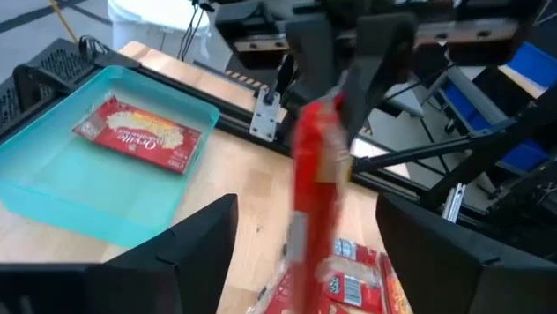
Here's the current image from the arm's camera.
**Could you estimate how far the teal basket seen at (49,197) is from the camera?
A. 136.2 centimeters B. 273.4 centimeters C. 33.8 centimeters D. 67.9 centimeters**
C

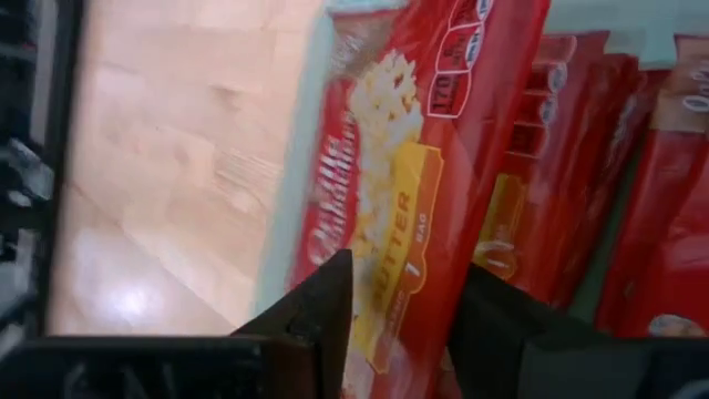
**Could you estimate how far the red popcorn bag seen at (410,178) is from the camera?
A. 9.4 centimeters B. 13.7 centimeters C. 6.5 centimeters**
A

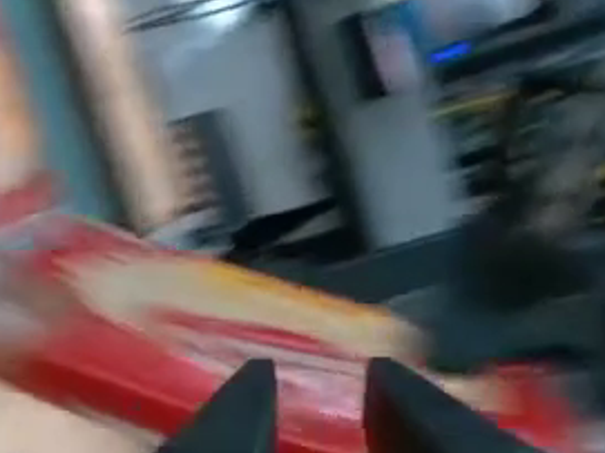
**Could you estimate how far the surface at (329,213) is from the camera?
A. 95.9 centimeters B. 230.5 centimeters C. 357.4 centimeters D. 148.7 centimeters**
A

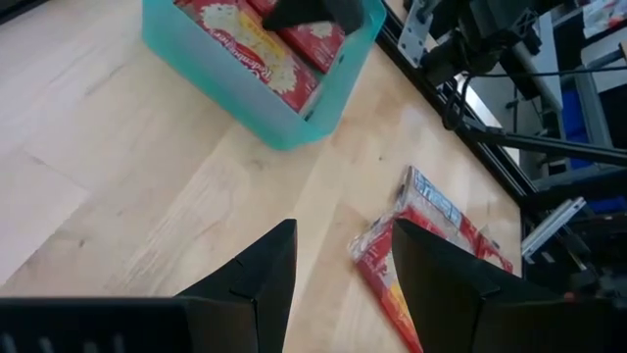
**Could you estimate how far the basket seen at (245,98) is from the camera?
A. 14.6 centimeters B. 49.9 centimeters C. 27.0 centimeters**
C

